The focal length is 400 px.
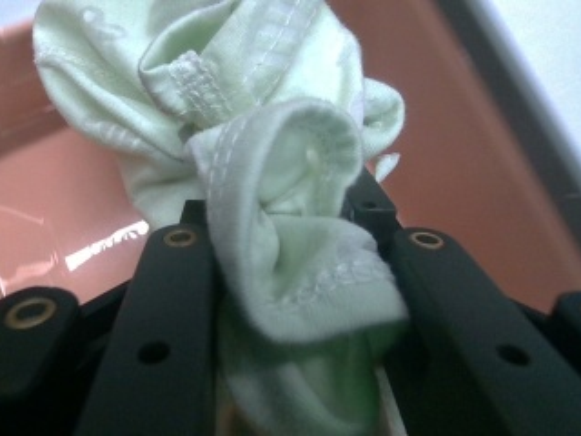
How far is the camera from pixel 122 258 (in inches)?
6.52

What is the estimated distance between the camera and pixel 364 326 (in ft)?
0.234

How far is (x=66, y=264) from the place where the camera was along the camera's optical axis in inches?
6.35

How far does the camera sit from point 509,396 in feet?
0.164

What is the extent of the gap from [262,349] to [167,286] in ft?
0.070

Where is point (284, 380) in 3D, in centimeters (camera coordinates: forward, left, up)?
(7.0, 0.1, -2.9)

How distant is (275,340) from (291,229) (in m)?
0.028

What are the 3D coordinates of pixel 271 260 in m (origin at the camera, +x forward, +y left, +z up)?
(0.083, 0.004, -0.009)

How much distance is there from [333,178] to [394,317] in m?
0.037

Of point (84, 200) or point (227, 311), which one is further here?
point (84, 200)

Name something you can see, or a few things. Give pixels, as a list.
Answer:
- crumpled pale green cloth (271, 137)

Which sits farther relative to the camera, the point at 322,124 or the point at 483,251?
the point at 483,251

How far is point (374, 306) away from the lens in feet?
0.236

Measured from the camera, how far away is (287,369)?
0.233 ft

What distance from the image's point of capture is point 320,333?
0.069 meters

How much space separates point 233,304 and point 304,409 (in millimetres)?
23

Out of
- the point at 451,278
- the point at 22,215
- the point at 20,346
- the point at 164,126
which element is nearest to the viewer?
the point at 20,346

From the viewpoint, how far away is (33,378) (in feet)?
0.158
